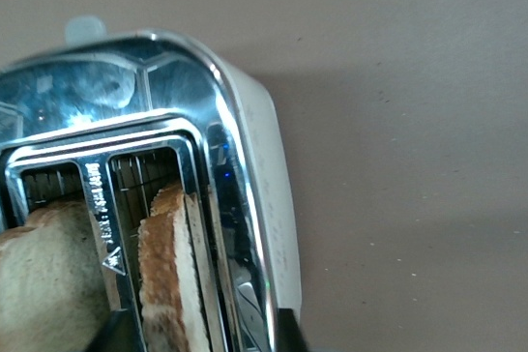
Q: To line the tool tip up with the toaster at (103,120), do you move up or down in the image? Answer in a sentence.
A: Nudge it up.
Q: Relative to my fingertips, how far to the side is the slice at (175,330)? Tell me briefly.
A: About 0.4in left, I think.
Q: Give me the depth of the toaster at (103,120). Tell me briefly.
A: Maybe 6.8in.
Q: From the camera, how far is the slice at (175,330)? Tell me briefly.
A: 5.6in from the camera.
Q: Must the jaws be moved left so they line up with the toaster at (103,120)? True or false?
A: True.
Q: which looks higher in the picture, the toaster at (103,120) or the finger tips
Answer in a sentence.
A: In the picture, the toaster at (103,120) appears higher than the finger tips.
